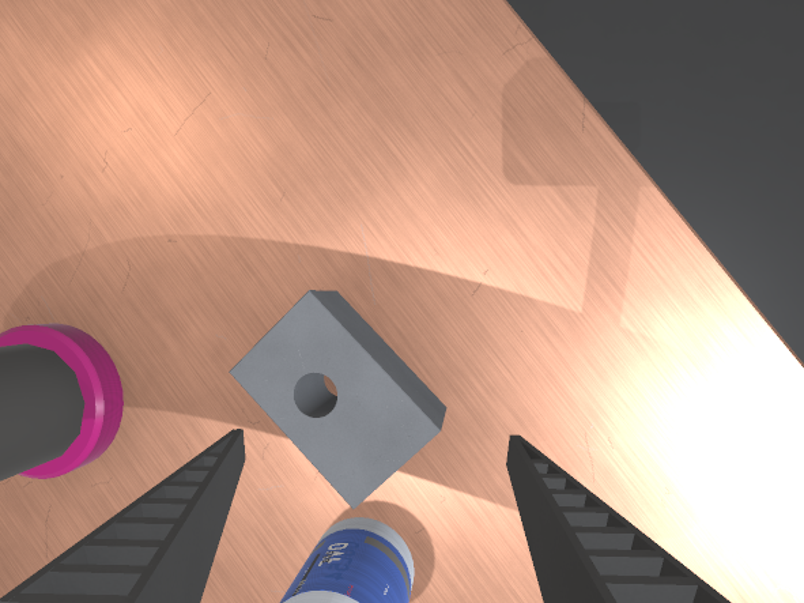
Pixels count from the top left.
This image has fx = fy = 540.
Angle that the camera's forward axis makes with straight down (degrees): 8
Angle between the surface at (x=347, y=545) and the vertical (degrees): 0
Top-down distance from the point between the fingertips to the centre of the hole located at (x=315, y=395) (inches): 1.6
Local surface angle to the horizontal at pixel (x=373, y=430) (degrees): 0
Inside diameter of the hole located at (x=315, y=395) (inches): 0.8
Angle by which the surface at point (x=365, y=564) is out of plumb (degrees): 0
